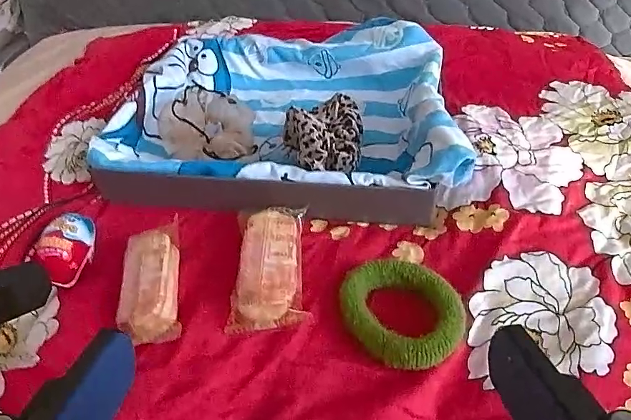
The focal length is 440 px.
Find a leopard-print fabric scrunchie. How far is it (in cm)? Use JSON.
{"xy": [324, 139], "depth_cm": 33.2}
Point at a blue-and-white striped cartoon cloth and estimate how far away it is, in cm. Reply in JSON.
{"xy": [213, 103], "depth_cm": 38.6}
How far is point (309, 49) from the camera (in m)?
0.469
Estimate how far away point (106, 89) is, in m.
0.509
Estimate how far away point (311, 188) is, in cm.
31.9
